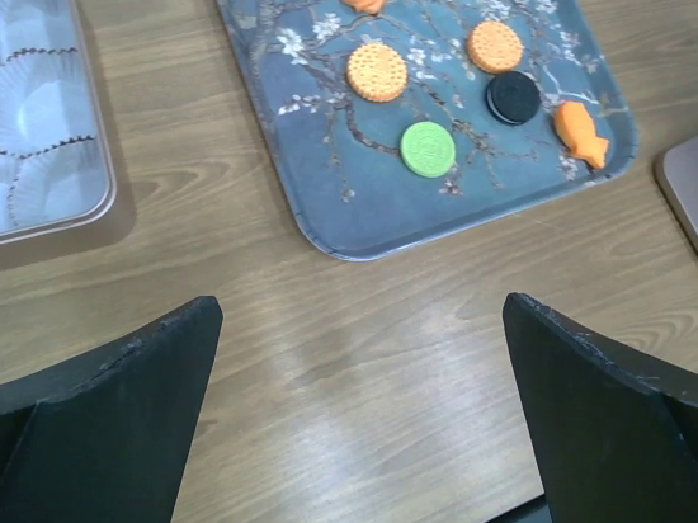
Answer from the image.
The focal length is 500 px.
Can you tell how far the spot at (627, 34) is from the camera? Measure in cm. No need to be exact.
46 cm from the camera.
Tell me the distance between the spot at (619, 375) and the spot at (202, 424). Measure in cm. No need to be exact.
Somewhere around 29 cm.
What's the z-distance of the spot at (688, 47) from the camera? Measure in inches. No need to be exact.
Roughly 19 in.
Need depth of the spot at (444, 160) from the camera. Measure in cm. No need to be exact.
Close to 38 cm.
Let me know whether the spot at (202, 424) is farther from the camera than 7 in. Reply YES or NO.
YES
